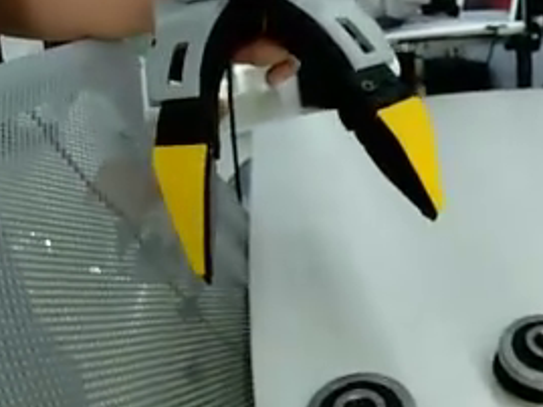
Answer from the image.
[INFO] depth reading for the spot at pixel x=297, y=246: 11 in
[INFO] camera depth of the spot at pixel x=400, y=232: 11 in
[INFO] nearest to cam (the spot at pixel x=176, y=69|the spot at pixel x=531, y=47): the spot at pixel x=176, y=69
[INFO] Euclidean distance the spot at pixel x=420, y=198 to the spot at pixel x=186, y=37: 5 in
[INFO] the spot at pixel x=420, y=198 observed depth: 6 in
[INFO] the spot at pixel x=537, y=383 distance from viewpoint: 5 in
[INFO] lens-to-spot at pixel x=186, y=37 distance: 7 in
